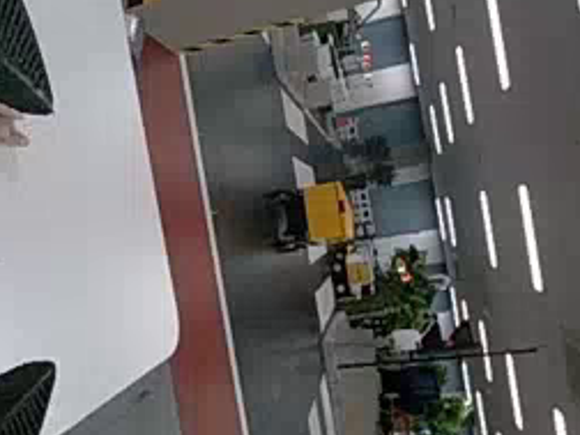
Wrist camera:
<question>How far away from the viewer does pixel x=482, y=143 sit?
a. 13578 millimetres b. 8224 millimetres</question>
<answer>b</answer>
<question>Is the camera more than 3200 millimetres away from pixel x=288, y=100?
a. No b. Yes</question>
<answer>b</answer>
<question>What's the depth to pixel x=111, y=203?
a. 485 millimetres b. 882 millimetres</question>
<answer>a</answer>
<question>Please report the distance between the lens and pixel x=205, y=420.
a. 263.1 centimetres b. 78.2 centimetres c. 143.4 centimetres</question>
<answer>a</answer>
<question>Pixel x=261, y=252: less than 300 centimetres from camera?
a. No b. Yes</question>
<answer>a</answer>
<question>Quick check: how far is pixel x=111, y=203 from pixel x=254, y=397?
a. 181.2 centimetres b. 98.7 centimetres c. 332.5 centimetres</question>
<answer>c</answer>
